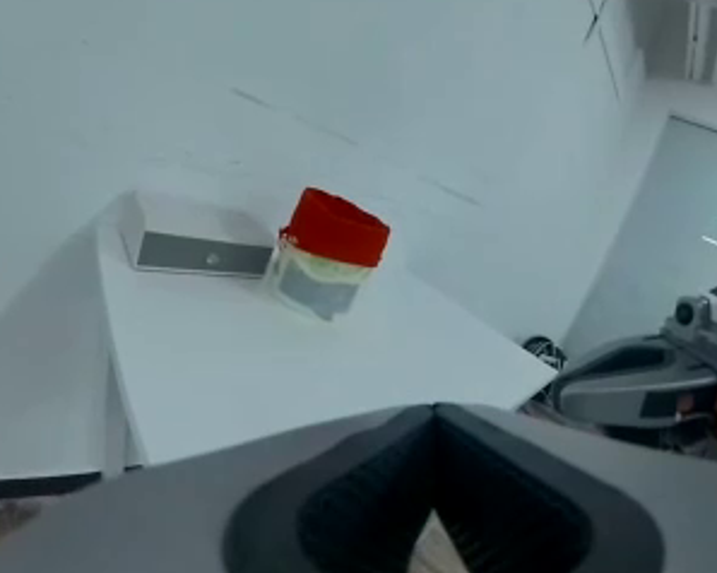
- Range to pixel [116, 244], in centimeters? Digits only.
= 56.0
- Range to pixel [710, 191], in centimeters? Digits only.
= 170.2
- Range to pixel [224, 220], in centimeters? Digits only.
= 67.1
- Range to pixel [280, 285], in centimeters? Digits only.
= 64.2
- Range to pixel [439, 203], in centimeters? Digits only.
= 111.4
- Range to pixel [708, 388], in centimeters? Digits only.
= 16.4
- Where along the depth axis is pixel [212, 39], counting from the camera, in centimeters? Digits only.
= 52.8
